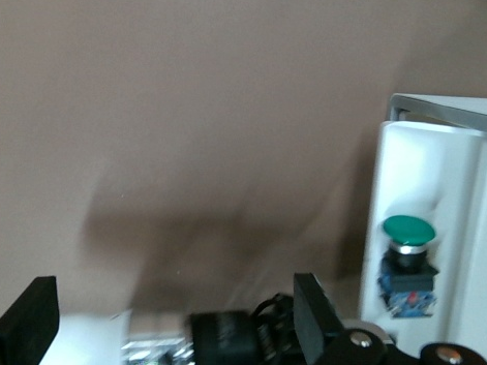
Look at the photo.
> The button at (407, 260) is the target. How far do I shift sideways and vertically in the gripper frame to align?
Right: 18.9 cm, down: 6.7 cm
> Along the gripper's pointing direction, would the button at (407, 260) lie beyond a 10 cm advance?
Yes
